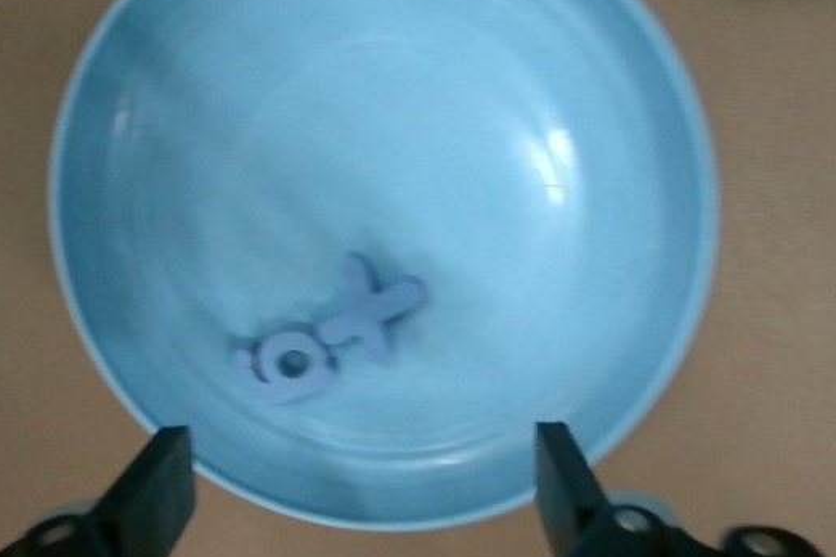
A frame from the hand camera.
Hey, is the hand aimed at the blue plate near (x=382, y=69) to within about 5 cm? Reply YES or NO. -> NO
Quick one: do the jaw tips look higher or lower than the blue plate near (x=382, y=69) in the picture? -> lower
